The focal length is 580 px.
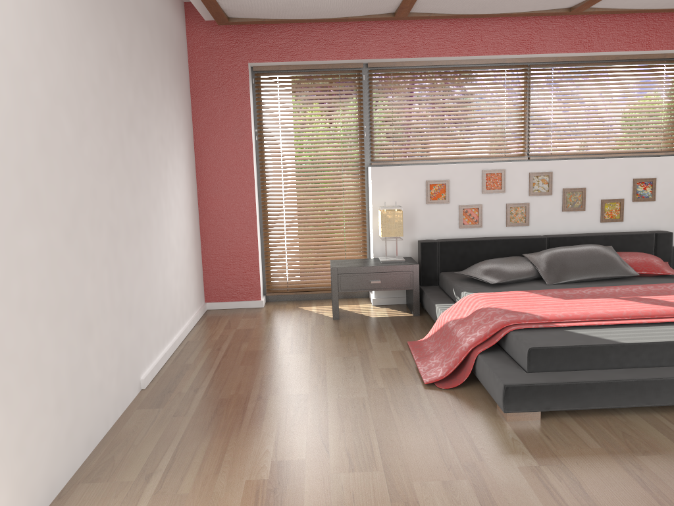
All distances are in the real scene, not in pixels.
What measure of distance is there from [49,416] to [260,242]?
3.23m

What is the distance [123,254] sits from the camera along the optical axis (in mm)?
3102

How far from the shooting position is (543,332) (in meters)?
3.08

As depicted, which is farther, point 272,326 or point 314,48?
point 314,48

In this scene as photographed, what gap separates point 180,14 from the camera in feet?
15.3

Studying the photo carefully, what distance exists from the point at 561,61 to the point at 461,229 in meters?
1.76

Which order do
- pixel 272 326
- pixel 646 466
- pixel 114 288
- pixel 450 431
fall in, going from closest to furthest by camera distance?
1. pixel 646 466
2. pixel 450 431
3. pixel 114 288
4. pixel 272 326

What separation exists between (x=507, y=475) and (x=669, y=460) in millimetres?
675

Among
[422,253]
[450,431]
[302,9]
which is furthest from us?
[422,253]

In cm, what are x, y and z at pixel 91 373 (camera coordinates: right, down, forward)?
(-110, 54, 261)

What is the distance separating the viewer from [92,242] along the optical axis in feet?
8.82

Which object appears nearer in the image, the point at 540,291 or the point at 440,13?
the point at 540,291

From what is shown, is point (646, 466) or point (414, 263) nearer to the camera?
point (646, 466)

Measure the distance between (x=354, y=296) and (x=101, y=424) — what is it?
3020mm

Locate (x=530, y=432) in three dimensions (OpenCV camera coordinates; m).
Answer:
(0.87, 0.81, 2.62)

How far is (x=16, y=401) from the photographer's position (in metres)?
1.98

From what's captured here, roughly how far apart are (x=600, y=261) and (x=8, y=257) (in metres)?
3.88

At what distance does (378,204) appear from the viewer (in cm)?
501

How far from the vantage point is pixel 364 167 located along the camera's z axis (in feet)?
17.2

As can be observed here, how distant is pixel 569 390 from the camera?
2.70 m

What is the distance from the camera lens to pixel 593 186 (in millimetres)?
5044

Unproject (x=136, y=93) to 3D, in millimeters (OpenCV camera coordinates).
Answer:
(-1181, -937, 3440)

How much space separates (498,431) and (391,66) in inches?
137
